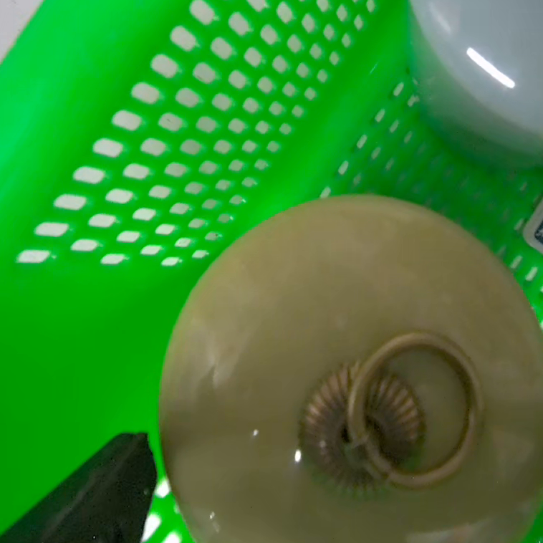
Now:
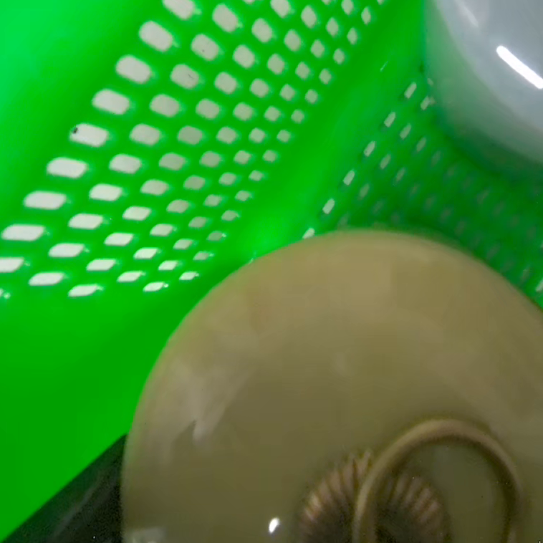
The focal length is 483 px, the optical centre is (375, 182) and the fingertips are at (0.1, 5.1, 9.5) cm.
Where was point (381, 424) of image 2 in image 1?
[369, 338]
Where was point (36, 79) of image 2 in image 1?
[88, 71]
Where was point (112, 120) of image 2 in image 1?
[145, 108]
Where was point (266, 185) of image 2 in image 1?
[269, 173]
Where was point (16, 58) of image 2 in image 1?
[75, 54]
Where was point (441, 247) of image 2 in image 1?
[420, 209]
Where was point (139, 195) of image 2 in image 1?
[162, 176]
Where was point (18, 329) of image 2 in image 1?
[60, 289]
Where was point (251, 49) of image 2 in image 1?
[259, 51]
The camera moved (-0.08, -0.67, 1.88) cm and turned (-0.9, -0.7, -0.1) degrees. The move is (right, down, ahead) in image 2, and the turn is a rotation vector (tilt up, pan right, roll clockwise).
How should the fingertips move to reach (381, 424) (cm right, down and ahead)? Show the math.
Same point in image 1: (369, 338)
Lens distortion: small
Without the rotation = (369, 338) rotated by (0.9, 0.7, 0.1) degrees = (375, 330)
Shift in y = 330 − 424 = -94 px
Pixels from centre = 330 − 182 = 148 px
Depth = (focal length × move down − pixels from centre × move ahead) ÷ shift = (483 × (-0.67) − 148 × 1.88) ÷ (-94) = (-323.61 − 278.24) ÷ (-94) = -601.85 ÷ (-94) = 6.4 cm
Right of the camera ≈ 0.1 cm
Down from the camera ≈ 3.0 cm
Offset = (right, down, depth) − fingertips = (0.1, 3.0, 6.4) − (0.1, 5.1, 9.5) = (0.0, -2.1, -3.1) cm
Would closing now pinch that exact spot? no
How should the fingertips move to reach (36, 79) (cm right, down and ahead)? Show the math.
Same point in image 1: (88, 71)
Lens distortion: small
Without the rotation = (88, 71) rotated by (0.9, 0.7, 0.1) degrees = (95, 63)
Shift in x = 95 − 36 = 59 px
Pixels from centre = 95 − 375 = -280 px
Depth = (focal length × move right − pixels from centre × move ahead) ÷ shift = (483 × (-0.08) − (-280) × 1.88) ÷ 59 = (-38.64 − (-526.4)) ÷ 59 = 487.76 ÷ 59 = 8.3 cm
Right of the camera = (x − centre x) × depth ÷ focal length = (36 − 375) × 8.3 ÷ 483 = -5.8 cm
Down from the camera = (y − centre y) × depth ÷ focal length = (79 − 182) × 8.3 ÷ 483 = -1.8 cm
Offset = (right, down, depth) − fingertips = (-5.8, -1.8, 8.3) − (0.1, 5.1, 9.5) = (-5.9, -6.9, -1.2) cm
Would closing now pinch that exact spot? no
